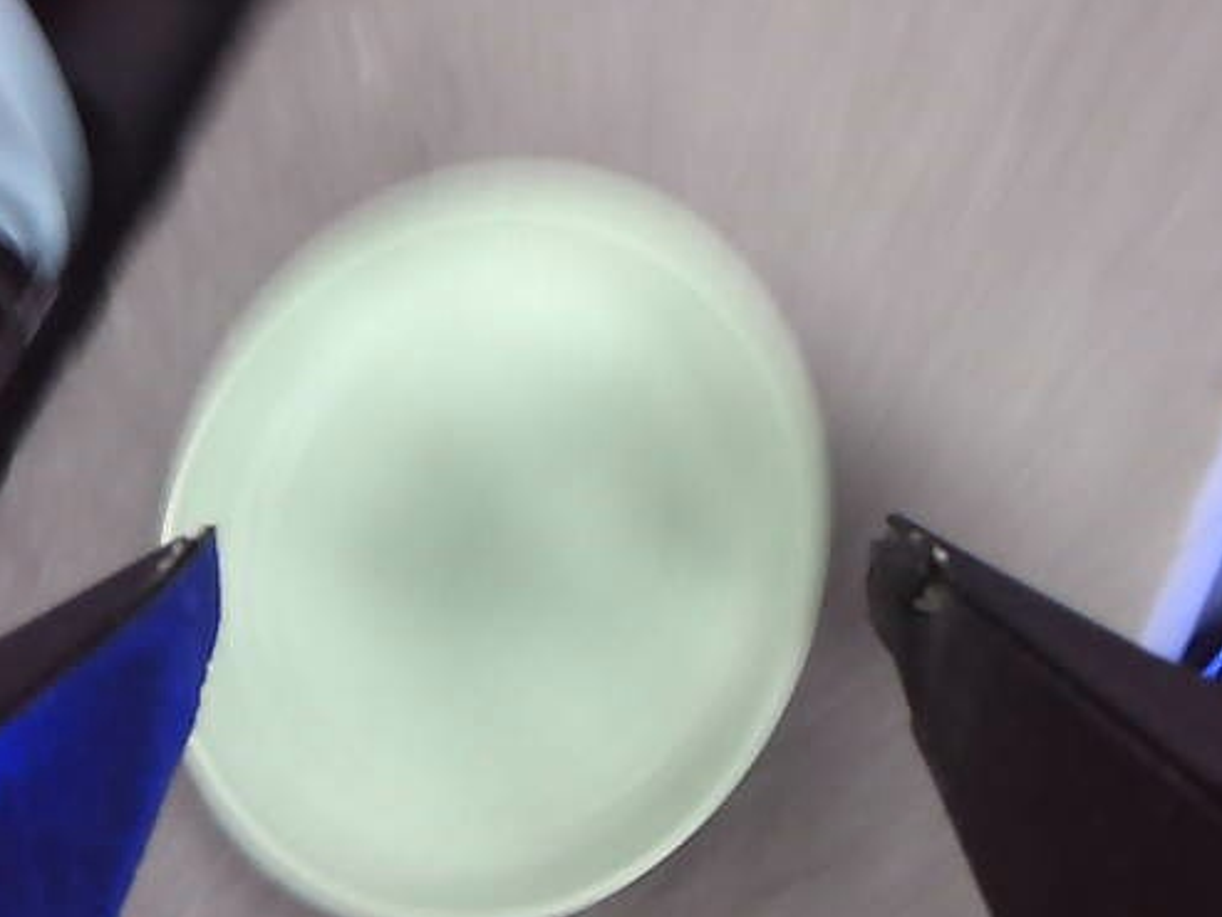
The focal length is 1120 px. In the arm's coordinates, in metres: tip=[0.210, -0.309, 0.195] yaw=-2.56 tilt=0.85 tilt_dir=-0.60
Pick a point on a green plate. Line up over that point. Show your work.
Green plate: pixel (501, 459)
Where the gripper would land: (854, 722)
Gap right in the picture: about -0.093 m
Gap up in the picture: about 0.077 m
Picture right, in the arm's axes = (cos(yaw), sin(yaw)) = (cos(-2.56), sin(-2.56)) = (-0.836, -0.549)
Picture up, in the arm's axes = (-sin(yaw), cos(yaw)) = (0.549, -0.836)
Move = gap right * picture right + gap up * picture up = -0.093 * (-0.836, -0.549) + 0.077 * (0.549, -0.836) = (0.120, -0.013) m
New position = tip + move = (0.210, -0.309) + (0.120, -0.013) = (0.330, -0.322) m
Distance to move = sqrt(0.120^2 + (-0.013)^2) = 0.121 m
Lined up before the move (within 0.02 m)? 0.121 >= 0.02, so no
